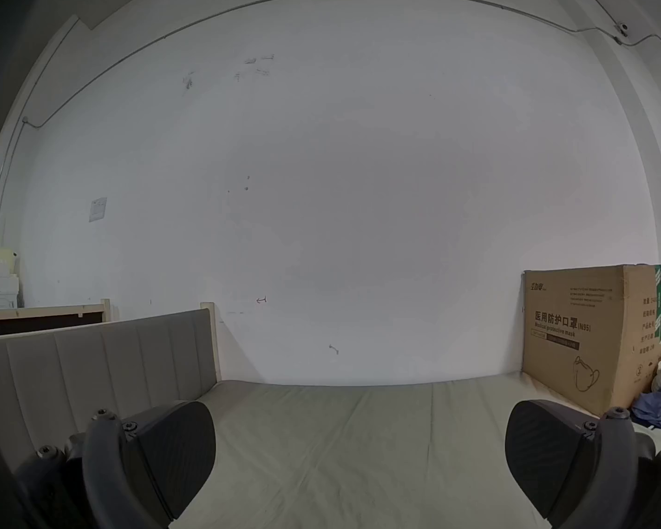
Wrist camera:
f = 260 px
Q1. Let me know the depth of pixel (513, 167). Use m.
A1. Pixel (513, 167) sits about 1.080 metres away.

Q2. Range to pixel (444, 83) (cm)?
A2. That's 115.8 centimetres.

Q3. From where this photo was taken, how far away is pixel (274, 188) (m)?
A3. 1.241 metres from the camera.

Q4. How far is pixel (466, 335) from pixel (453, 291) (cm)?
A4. roughly 22.0 centimetres

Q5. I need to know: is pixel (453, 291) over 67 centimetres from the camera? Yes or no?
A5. Yes

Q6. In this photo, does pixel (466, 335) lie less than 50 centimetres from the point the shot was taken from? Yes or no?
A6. No

